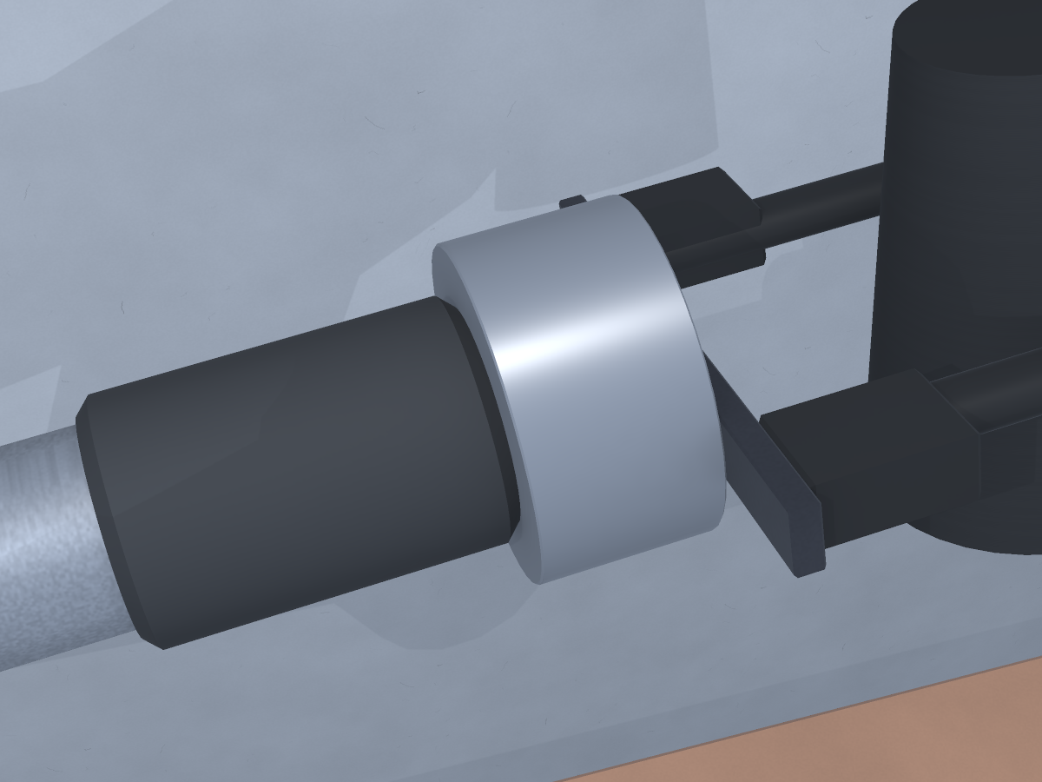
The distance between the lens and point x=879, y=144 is 620 millimetres.
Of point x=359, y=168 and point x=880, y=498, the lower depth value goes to point x=880, y=498.
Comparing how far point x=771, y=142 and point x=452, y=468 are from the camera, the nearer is point x=452, y=468.
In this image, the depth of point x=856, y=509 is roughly 298 millimetres.
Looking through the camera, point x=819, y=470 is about 296 millimetres away.
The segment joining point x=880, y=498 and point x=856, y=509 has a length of 5 millimetres.
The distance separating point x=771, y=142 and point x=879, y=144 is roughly 44 millimetres.
